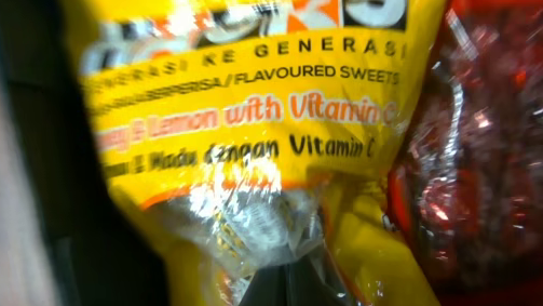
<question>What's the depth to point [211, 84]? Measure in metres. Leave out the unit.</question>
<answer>0.089</answer>
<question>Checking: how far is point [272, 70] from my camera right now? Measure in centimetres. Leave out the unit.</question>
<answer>8.7</answer>
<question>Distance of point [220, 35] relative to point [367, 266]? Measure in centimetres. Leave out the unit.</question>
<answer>7.2</answer>
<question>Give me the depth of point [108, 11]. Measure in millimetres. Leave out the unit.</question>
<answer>98</answer>
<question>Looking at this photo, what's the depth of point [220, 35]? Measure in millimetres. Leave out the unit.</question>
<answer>91</answer>
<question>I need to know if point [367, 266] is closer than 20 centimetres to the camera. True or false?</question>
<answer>true</answer>
